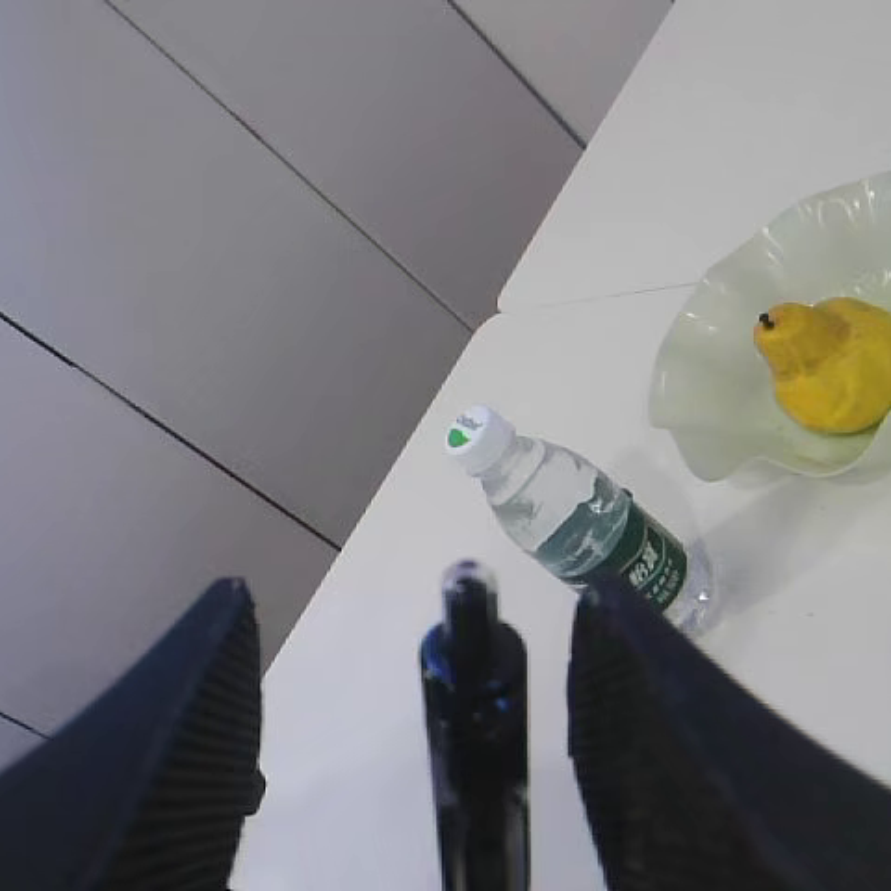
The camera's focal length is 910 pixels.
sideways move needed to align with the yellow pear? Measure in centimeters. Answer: Just about 23.2 centimeters right.
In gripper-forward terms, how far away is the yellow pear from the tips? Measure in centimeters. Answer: Around 34.1 centimeters forward.
